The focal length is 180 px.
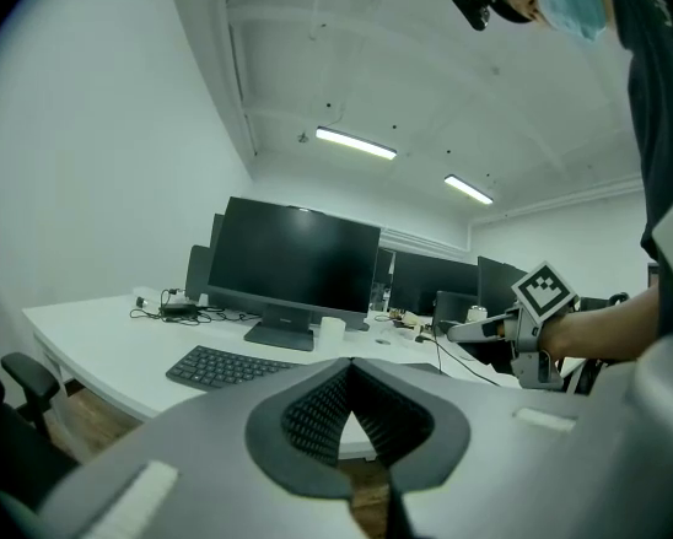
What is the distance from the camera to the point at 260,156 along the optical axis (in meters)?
3.534

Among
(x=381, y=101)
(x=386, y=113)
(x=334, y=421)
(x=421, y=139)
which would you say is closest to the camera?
(x=334, y=421)

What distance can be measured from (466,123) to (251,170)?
3.996m

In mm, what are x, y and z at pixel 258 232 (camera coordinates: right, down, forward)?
(-255, -119, 578)

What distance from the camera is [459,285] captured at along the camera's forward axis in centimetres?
107.2

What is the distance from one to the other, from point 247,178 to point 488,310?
4.051m

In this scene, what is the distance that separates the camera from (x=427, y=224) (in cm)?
393.9

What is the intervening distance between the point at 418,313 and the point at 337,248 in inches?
31.43

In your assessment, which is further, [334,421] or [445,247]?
[445,247]

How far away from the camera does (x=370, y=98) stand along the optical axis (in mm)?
2103

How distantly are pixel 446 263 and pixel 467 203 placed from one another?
164.00 inches

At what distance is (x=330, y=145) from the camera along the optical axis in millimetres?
3219

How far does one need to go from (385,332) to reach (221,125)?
2982mm

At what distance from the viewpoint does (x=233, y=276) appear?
0.556 metres

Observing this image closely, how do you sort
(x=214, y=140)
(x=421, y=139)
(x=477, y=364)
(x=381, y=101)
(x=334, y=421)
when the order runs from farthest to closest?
(x=421, y=139)
(x=381, y=101)
(x=214, y=140)
(x=477, y=364)
(x=334, y=421)

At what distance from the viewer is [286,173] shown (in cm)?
357.7

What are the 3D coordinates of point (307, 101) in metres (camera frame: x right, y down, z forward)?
(-0.498, -2.640, 2.304)

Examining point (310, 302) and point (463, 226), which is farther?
point (463, 226)

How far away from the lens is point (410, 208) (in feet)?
12.801

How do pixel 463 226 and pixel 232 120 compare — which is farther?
pixel 463 226

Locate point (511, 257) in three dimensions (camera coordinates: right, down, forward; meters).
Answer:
(3.790, -0.260, 3.053)

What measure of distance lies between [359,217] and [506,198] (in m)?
3.592

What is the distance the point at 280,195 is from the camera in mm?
3528
